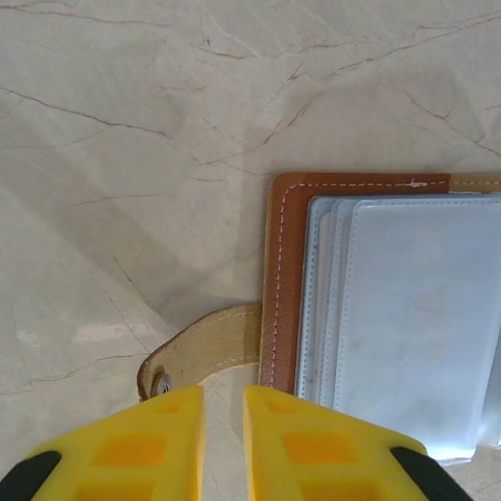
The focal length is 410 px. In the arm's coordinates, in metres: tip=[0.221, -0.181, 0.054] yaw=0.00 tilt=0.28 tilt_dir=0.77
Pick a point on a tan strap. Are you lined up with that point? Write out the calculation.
Tan strap: at (220, 341)
Where the gripper would land: (198, 334)
Gap right in the picture ≈ 0.007 m
Gap up in the picture ≈ -0.003 m
Picture right, in the arm's axes = (cos(yaw), sin(yaw)) = (cos(0.00), sin(0.00)) = (1.000, 0.000)
Picture up, in the arm's axes = (-sin(yaw), cos(yaw)) = (0.000, 1.000)
Move = gap right * picture right + gap up * picture up = 0.007 * (1.000, 0.000) + (-0.003) * (0.000, 1.000) = (0.007, -0.003) m
New position = tip + move = (0.221, -0.181) + (0.007, -0.003) = (0.228, -0.184) m
Distance to move = sqrt(0.007^2 + (-0.003)^2) = 0.008 m
Lined up (within 0.02 m)? 0.008 < 0.02, so yes
